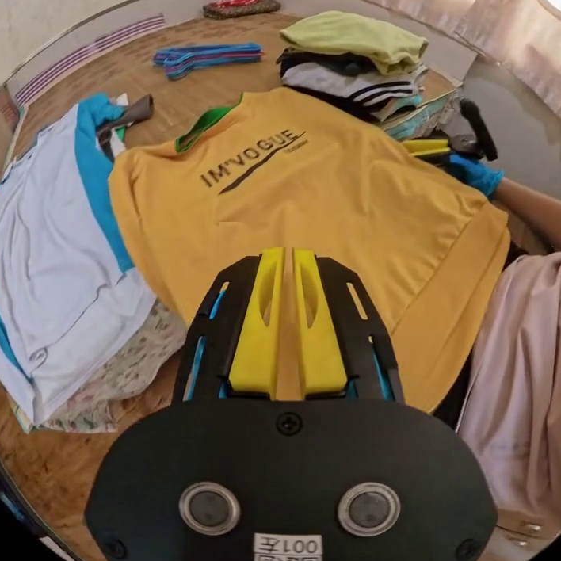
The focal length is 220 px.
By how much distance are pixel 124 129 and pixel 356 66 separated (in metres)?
0.555

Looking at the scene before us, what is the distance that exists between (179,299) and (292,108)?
0.437 m

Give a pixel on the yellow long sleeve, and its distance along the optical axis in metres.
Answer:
(327,215), 0.293 metres

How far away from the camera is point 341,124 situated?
0.358m

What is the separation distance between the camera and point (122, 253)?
0.918ft

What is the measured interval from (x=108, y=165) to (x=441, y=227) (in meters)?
0.556

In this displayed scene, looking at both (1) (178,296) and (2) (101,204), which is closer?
(1) (178,296)

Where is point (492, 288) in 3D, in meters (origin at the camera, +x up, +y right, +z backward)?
(-0.019, 0.260, -0.199)

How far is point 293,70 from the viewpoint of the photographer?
1.304 ft

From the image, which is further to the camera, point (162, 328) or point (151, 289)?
point (162, 328)

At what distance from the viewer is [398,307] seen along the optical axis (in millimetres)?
229

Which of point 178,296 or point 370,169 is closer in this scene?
point 178,296

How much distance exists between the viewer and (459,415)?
152 mm

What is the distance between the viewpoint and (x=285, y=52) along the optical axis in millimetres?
406

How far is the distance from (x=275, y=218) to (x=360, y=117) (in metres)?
0.361

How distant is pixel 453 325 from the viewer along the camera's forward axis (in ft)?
0.666

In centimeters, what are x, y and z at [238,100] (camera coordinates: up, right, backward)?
(42.8, -11.1, -42.2)

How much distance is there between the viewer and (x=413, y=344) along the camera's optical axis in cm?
20.6
